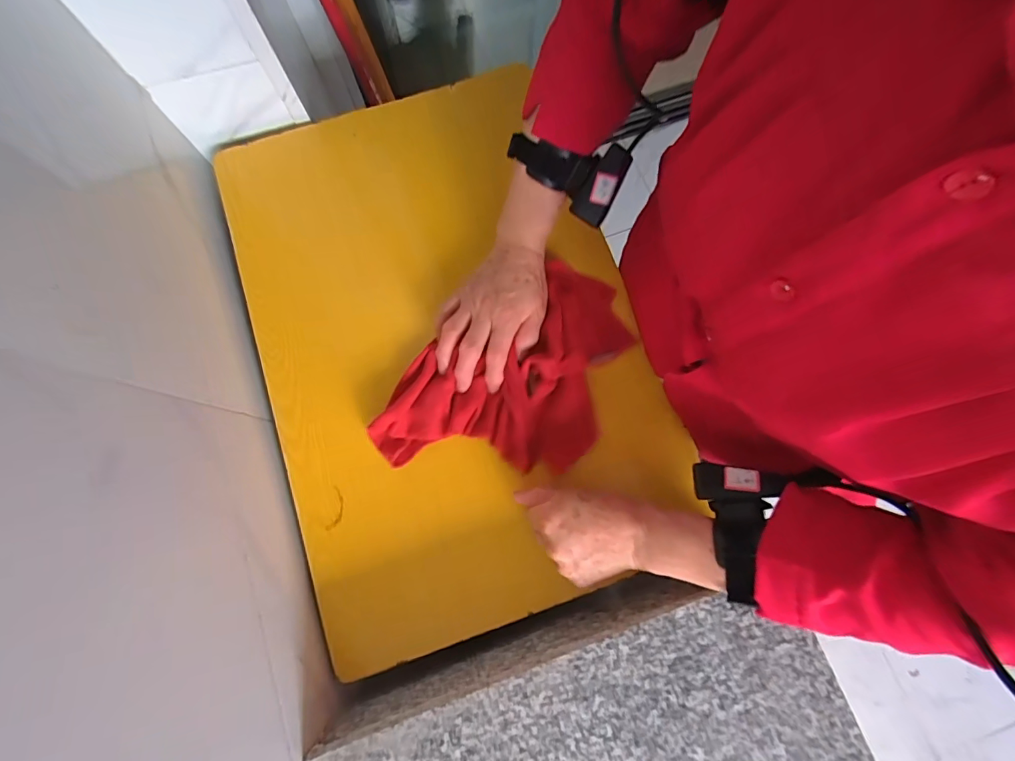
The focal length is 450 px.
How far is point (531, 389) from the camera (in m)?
0.446
